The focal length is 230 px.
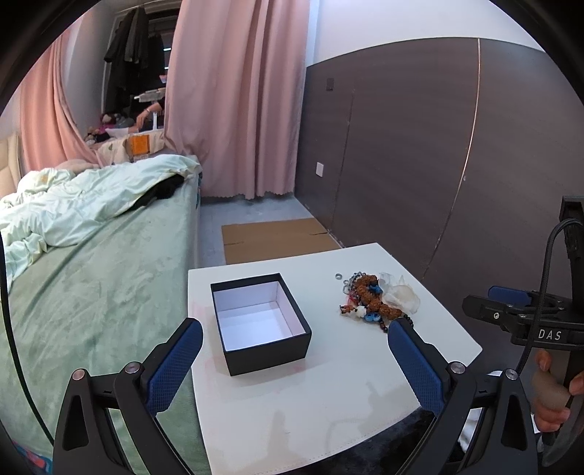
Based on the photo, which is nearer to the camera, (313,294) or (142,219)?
(313,294)

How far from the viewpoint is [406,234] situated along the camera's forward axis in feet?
2.848

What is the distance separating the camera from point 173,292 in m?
0.360

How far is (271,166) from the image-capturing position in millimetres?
1707

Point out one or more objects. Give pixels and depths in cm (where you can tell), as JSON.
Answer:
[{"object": "small white table", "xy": [329, 395], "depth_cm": 23.7}, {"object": "black box", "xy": [260, 322], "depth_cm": 32.4}, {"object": "small ring", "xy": [338, 276]}]

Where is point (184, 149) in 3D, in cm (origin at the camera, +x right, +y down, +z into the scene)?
(-78.3, -74.7, 133.9)

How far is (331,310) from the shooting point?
14.19 inches

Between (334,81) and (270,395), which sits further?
(334,81)

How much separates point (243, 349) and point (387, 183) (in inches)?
37.41

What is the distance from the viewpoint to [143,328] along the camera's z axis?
280 mm

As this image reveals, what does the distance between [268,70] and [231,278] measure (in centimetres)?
158.1

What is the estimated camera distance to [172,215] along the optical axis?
608 mm

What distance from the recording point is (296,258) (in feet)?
1.548

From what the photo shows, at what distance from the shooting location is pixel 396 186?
880 mm

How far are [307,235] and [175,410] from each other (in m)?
1.318

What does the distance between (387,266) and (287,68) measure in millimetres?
1642

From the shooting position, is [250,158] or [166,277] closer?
[166,277]

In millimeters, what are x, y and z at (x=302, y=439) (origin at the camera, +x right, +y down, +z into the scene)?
(9, 204, 186)
